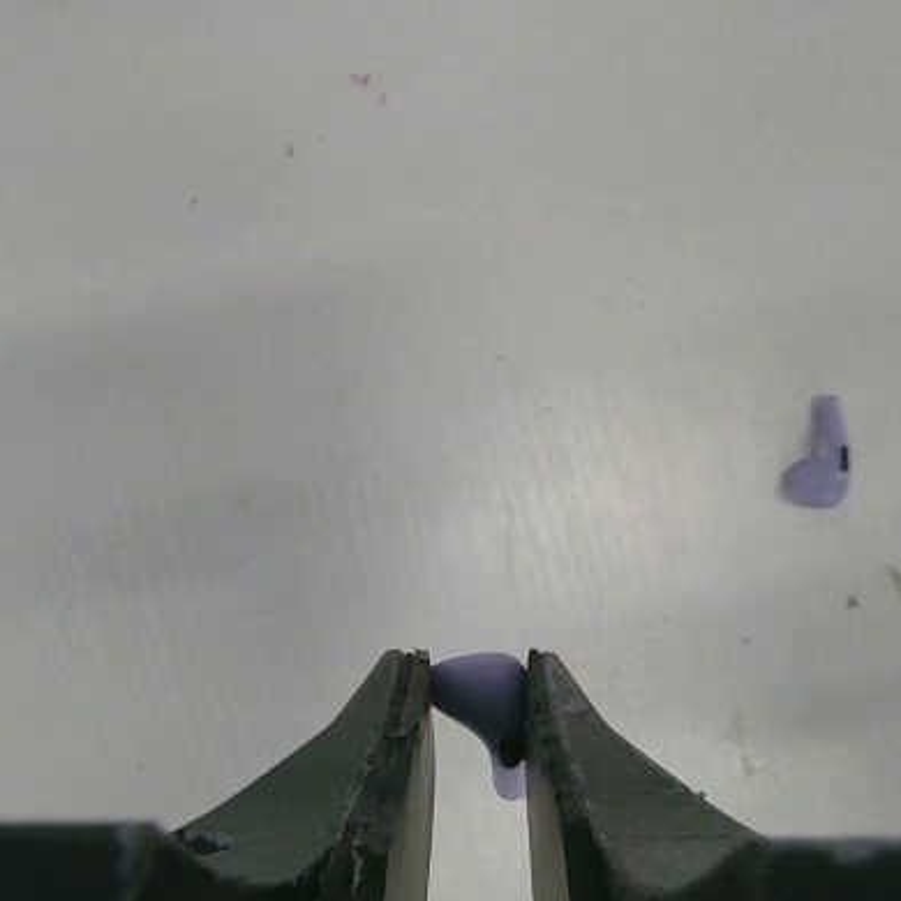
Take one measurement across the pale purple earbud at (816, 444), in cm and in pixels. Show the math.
True size ≈ 3.2 cm
Endpoints: (816, 398), (816, 507)
Size in the image = 507 − 398 = 109 px
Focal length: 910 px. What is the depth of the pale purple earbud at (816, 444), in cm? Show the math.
Distance = focal length × true size ÷ size in the image = 910 × 3.2 ÷ 109 = 26.7 cm
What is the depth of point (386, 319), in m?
0.25
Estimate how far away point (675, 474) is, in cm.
26.7
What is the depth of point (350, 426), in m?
0.26
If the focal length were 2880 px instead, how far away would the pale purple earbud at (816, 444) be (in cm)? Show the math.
Distance = focal length × true size ÷ size in the image = 2880 × 3.2 ÷ 109 = 84.6 cm
